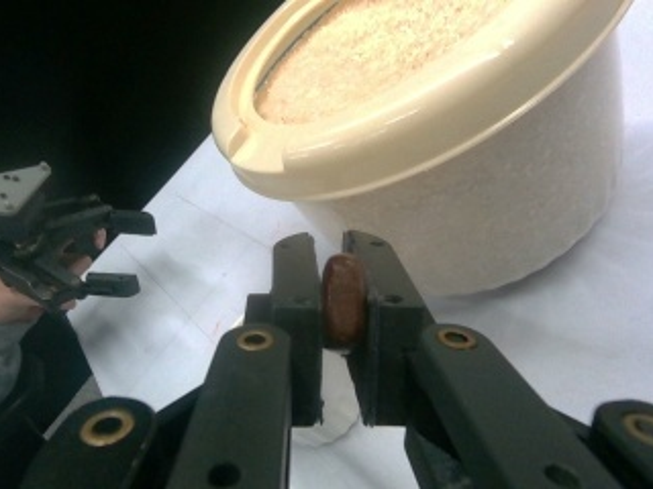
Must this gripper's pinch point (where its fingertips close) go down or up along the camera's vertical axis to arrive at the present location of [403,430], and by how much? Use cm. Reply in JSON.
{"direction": "down", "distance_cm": 9.4}

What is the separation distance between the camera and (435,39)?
20.0 cm

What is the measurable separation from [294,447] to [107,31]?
1130mm

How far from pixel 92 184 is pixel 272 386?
4.061 ft

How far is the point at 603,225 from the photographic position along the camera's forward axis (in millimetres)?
254

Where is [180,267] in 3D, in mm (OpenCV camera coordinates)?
(-152, 25, 452)

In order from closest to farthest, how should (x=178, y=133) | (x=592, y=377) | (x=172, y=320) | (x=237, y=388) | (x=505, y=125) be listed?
(x=237, y=388) → (x=505, y=125) → (x=592, y=377) → (x=172, y=320) → (x=178, y=133)

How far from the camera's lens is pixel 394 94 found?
0.155 m

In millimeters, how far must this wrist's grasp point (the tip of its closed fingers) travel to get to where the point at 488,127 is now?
80

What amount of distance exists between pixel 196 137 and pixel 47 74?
1.323 feet

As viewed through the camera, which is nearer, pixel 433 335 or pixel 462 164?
pixel 433 335

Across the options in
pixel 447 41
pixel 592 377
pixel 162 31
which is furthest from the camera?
pixel 162 31

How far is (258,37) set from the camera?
0.269 meters

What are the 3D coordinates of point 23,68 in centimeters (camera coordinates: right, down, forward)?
(-68.8, -40.2, 94.6)

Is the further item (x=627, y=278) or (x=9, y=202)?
(x=9, y=202)

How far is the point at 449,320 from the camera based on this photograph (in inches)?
10.46

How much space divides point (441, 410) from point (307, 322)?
0.027 metres

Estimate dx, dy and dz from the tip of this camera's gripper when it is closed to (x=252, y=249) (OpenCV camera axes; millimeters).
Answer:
(-69, -2, 296)

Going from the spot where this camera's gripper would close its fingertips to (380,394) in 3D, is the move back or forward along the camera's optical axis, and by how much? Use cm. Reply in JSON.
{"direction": "back", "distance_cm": 3.2}

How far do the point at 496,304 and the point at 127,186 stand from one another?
44.88 inches

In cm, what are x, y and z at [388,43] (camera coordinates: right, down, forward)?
(3.0, -9.7, 21.8)

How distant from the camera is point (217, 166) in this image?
1.779 feet

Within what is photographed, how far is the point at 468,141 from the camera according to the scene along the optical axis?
0.501ft

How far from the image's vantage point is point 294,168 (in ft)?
0.563

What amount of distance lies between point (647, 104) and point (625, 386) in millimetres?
180

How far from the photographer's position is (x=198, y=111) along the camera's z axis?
4.099 ft

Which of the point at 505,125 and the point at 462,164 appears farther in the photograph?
the point at 462,164
